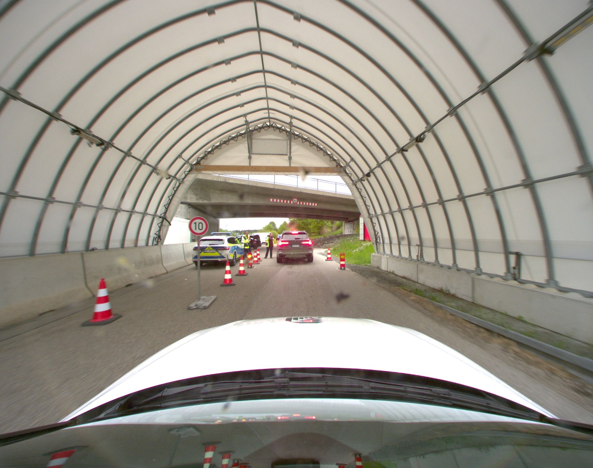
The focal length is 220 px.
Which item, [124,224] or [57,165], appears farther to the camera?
[124,224]

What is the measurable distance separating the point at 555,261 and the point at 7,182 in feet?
33.8

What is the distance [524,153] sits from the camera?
12.3 feet

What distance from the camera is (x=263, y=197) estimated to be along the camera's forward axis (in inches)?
879

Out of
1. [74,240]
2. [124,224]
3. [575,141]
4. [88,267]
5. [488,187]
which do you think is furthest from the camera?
[124,224]

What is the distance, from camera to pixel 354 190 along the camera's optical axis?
11.1 meters

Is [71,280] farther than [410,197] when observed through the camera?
No

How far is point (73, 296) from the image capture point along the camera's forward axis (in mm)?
5082

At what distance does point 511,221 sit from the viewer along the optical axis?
14.3 ft

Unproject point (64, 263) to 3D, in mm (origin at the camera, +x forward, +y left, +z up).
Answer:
(5075, 5395, -685)

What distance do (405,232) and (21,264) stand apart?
10.1 m

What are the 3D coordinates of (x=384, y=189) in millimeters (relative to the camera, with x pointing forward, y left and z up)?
(8726, -3294, 1673)

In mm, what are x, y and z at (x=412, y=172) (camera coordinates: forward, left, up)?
(6599, -3332, 1772)

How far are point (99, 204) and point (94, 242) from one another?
123 centimetres

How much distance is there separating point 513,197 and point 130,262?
33.3 ft

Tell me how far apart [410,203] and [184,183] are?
9683 millimetres

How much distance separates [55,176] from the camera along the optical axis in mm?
5155

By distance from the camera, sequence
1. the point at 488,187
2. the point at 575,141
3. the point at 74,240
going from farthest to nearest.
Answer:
the point at 74,240 > the point at 488,187 > the point at 575,141

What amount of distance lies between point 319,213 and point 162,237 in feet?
78.7

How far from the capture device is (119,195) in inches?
285

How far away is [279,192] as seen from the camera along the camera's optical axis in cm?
2245

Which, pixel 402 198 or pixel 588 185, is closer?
pixel 588 185

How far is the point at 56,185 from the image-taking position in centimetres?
520
